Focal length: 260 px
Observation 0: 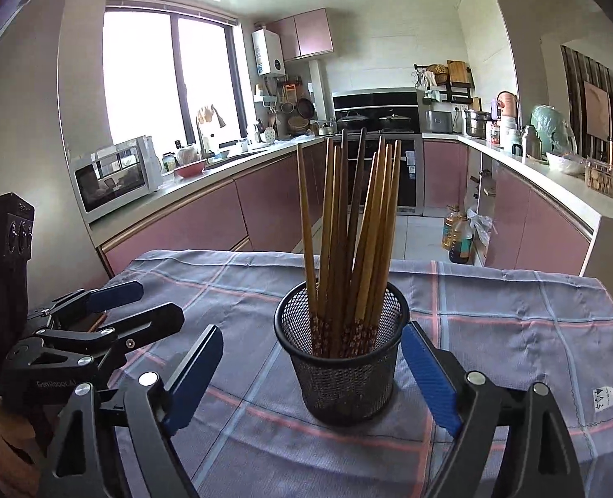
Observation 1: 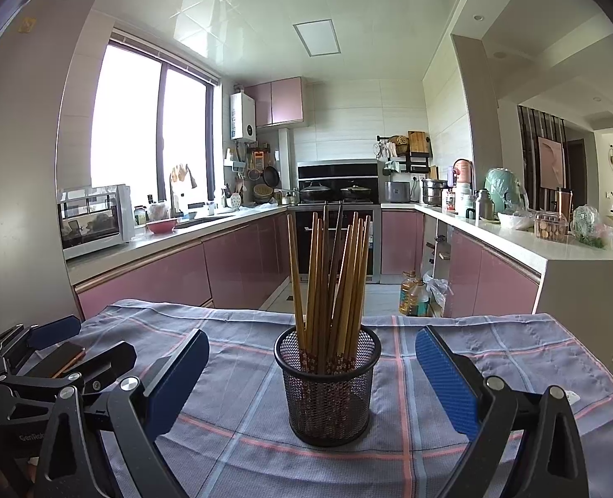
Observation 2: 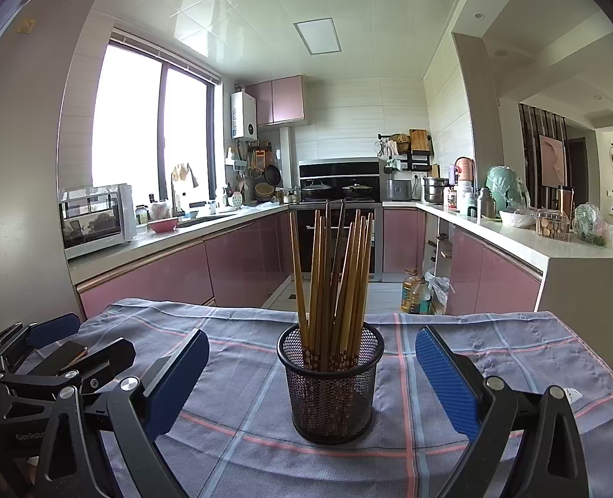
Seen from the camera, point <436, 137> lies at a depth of 2278 millimetres.
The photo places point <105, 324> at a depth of 385 millimetres.
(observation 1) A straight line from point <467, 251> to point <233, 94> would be 2673 millimetres long.
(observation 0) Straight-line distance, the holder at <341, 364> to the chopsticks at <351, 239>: 97 millimetres.
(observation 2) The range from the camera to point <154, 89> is 1440 millimetres.
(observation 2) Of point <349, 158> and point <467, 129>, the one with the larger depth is point <349, 158>.
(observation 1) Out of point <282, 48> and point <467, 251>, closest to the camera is point <467, 251>.
